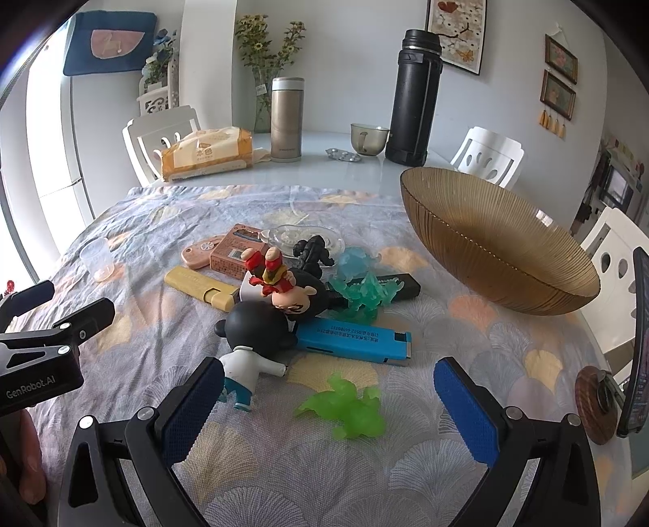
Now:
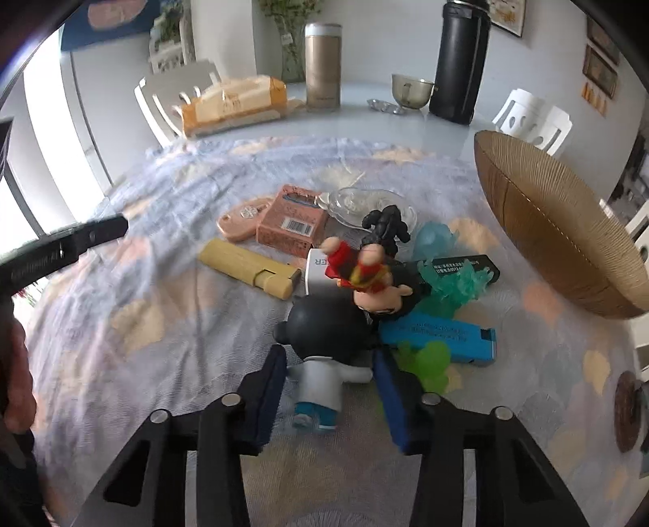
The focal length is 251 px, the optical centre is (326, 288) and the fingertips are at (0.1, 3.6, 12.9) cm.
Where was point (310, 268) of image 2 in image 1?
[244, 284]
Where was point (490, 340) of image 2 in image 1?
[404, 341]
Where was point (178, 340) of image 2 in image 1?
[142, 341]
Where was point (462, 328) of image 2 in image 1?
[375, 331]
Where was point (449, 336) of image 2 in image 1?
[361, 337]
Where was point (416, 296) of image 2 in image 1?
[324, 299]
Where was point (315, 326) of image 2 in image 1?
[244, 325]
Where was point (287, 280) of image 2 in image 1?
[229, 296]
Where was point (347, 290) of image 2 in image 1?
[268, 296]
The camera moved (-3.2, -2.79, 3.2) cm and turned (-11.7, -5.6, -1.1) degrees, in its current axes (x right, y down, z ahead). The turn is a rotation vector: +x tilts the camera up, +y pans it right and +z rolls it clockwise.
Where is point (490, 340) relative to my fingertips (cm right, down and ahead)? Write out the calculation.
Same point in image 1: (404, 341)
Lens distortion: too large to triangulate
Depth by eye ~ 12.6 cm
Right of the camera ~ 9.9 cm
Down from the camera ~ 3.2 cm
From the fingertips = (right, down, depth) - fingertips = (9.9, 3.2, 12.6) - (0.1, 3.6, 12.9) = (9.8, -0.4, -0.3) cm
Between the fingers? no
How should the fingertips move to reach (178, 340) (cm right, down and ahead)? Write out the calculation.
Same point in image 1: (142, 341)
Lens distortion: too large to triangulate
Depth by eye ~ 13.8 cm
Right of the camera ~ -9.5 cm
Down from the camera ~ 3.4 cm
From the fingertips = (right, down, depth) - fingertips = (-9.5, 3.4, 13.8) - (0.1, 3.6, 12.9) = (-9.6, -0.2, 0.9) cm
Between the fingers? no
